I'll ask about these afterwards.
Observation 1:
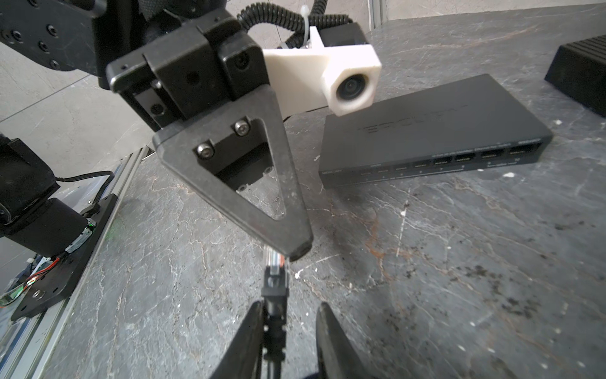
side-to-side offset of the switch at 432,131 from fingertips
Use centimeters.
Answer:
right 12.4 cm
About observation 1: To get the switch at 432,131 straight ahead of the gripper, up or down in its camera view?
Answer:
up
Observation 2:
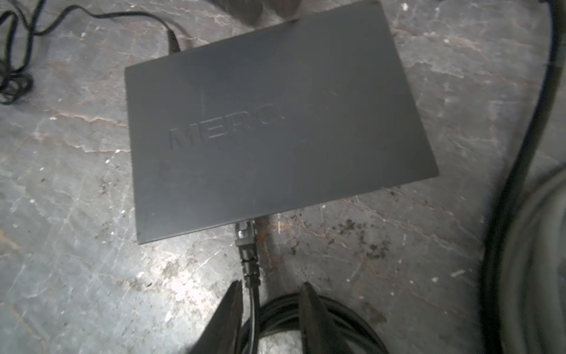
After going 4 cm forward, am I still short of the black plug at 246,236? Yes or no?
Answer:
no
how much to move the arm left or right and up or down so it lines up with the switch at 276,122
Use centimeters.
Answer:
right 0.5 cm, up 6.2 cm
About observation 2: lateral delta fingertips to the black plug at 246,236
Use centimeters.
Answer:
left 1.2 cm
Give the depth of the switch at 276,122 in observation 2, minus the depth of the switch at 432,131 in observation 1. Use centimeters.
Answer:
-6.4 cm
